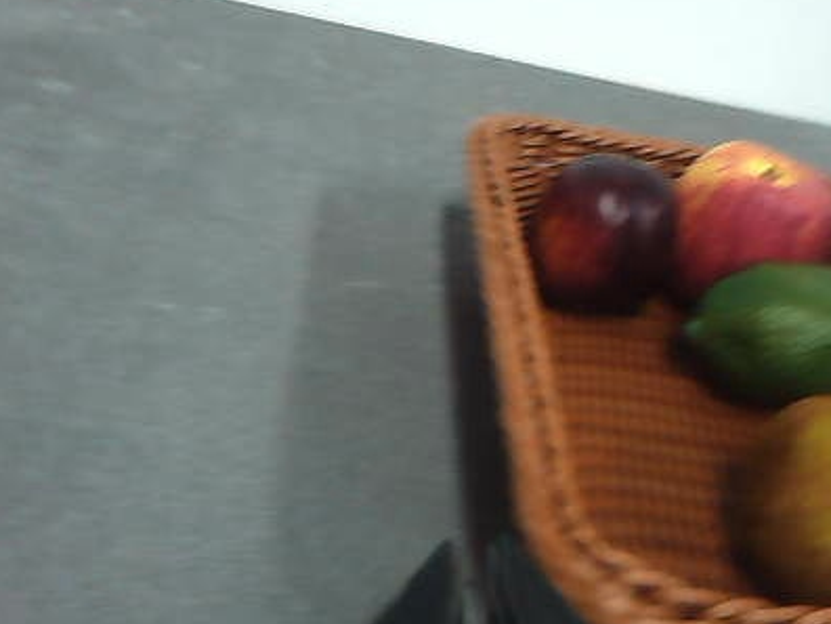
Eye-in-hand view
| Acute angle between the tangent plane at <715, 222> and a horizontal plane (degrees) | 71 |
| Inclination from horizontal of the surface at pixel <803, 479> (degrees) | 56 |
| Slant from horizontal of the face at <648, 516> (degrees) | 2 |
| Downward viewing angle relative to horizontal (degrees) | 32 |
